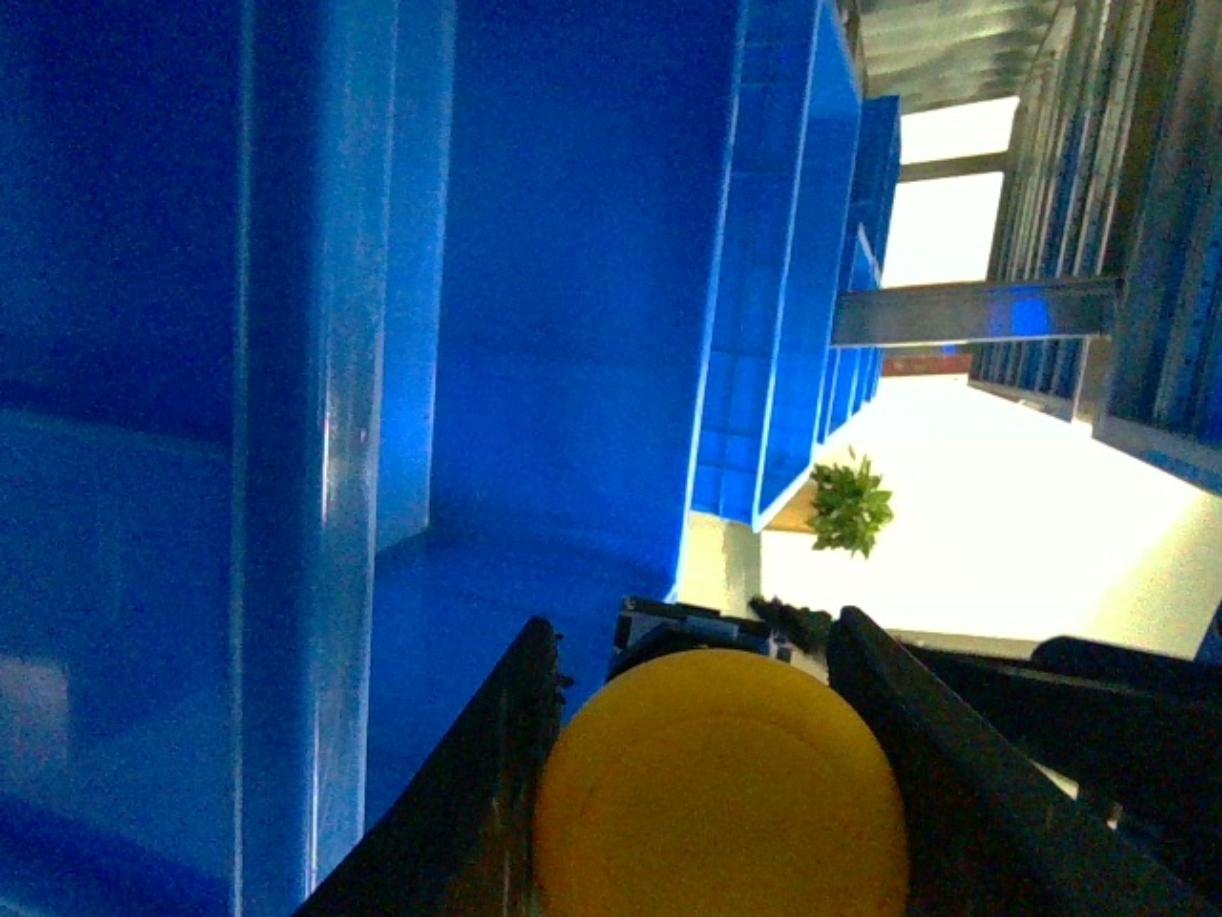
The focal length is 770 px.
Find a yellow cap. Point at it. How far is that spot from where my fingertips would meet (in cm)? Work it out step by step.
Where the fingertips would meet: at (677, 630), depth ≈ 10.2 cm
Yellow cap: at (724, 791), depth ≈ 7.3 cm
Forward = object depth - fingertip depth = 7.3 - 10.2 = -2.9 cm
Right of the fingertips ≈ 0.2 cm
Down from the fingertips ≈ 0.9 cm
Total distance = √(forward² + right² + down²) = √((-2.9)² + 0.2² + 0.9²) = 3.0 cm
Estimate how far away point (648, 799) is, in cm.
7.3
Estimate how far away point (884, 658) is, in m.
0.09
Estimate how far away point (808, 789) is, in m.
0.07
